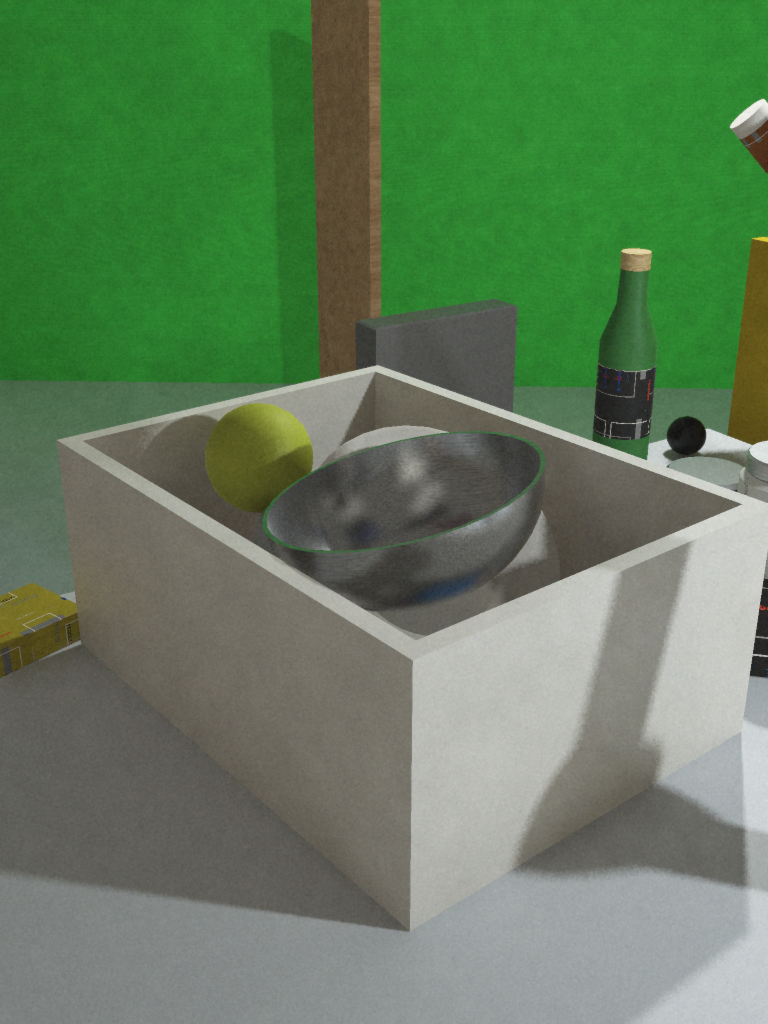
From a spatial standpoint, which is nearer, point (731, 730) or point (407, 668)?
point (407, 668)

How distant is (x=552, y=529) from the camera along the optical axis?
34.85 inches

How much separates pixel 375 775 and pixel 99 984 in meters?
0.18

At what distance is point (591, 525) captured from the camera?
852 millimetres

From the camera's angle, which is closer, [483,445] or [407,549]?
[407,549]

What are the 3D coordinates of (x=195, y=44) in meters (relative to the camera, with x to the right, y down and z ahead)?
(-0.611, -1.515, 3.793)

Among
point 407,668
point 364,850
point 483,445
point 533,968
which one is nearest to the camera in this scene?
point 407,668

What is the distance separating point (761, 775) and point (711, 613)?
0.393ft

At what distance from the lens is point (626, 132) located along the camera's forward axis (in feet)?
12.62

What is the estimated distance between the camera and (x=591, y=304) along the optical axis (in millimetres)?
4078

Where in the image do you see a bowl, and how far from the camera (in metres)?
(410,509), 0.799 metres

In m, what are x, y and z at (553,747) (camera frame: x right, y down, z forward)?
(0.097, 0.134, 0.668)

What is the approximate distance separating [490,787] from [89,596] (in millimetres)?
378

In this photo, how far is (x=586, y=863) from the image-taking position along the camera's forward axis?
0.69m

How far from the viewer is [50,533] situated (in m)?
3.05

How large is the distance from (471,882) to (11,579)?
235.1 cm

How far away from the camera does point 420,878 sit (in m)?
0.63

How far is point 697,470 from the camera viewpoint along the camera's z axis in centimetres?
116.3
